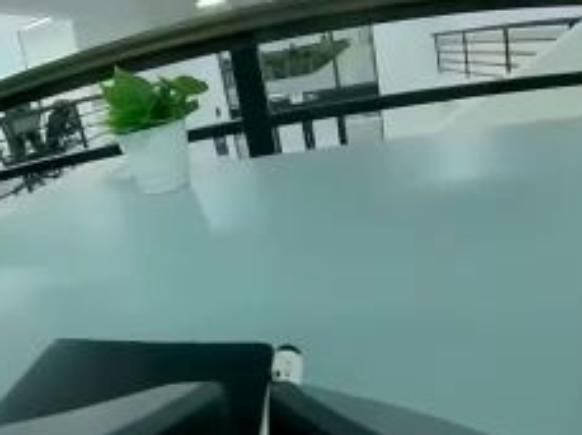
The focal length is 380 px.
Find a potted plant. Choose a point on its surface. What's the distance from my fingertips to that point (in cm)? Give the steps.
Where the fingertips would meet: pixel (229, 379), depth ≈ 10.7 cm
Potted plant: pixel (146, 113), depth ≈ 52.2 cm
Ahead = object depth - fingertip depth = 52.2 - 10.7 = 41.5 cm
Right of the fingertips ≈ -14.3 cm
Down from the fingertips ≈ -17.2 cm
Distance = sqrt(ahead^2 + right^2 + down^2) = sqrt(41.5^2 + (-14.3)^2 + (-17.2)^2) = 47.1 cm
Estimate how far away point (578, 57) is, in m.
1.815
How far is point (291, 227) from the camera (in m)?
0.371
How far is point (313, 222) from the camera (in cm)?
37.2
